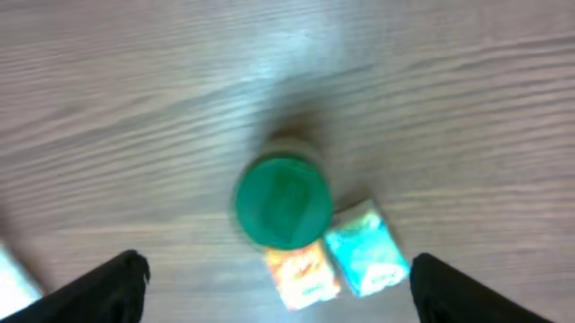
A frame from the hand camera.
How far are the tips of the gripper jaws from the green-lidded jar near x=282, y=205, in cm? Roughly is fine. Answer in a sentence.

Right now, the green-lidded jar near x=282, y=205 is 9 cm from the gripper tips.

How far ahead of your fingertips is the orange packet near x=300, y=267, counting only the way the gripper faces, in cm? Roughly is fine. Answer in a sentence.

The axial distance from the jaws to the orange packet near x=300, y=267 is 12 cm.

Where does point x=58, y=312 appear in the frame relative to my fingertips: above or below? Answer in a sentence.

In the frame, point x=58, y=312 is below the fingertips.

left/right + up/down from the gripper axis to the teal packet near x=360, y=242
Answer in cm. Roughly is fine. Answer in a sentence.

To line the gripper up with the teal packet near x=360, y=242 in its own frame, it should move 6 cm to the right and 9 cm down.

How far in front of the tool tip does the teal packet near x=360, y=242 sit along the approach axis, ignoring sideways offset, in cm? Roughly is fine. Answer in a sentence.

Moving straight along its axis, the tool tip reaches the level of the teal packet near x=360, y=242 after 12 cm.

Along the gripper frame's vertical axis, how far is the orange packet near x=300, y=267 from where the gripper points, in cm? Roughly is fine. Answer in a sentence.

In the gripper's own frame, the vertical correction needed to align with the orange packet near x=300, y=267 is 12 cm down.

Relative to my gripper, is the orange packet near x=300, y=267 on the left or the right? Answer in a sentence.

Relative to the gripper, the orange packet near x=300, y=267 is on the right.

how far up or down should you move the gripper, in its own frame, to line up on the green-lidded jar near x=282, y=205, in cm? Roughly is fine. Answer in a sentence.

The gripper's vertical error to the green-lidded jar near x=282, y=205, expressed in its own frame, is 3 cm down.

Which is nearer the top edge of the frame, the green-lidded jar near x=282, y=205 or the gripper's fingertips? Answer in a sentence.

The green-lidded jar near x=282, y=205 is closer to the top edge than the gripper's fingertips.

